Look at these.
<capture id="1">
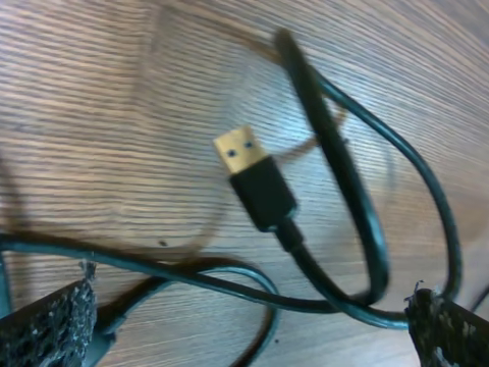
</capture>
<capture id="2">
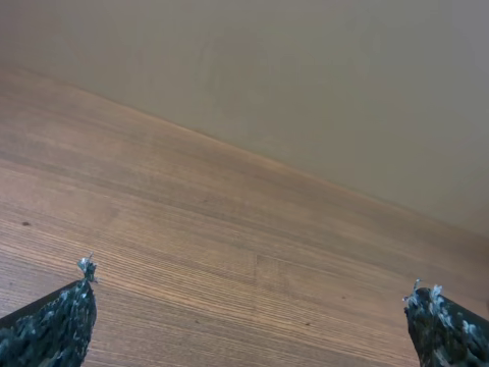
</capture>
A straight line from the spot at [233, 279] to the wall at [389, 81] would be 17.3 inches long.
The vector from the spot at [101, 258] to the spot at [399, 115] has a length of 21.1 inches.
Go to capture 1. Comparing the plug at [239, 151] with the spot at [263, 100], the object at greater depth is the spot at [263, 100].
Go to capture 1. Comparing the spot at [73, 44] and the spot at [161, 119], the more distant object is the spot at [161, 119].
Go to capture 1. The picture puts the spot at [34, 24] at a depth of 3.8 inches.
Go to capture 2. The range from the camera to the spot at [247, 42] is 21.4 inches.
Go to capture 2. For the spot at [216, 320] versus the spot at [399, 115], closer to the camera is the spot at [216, 320].
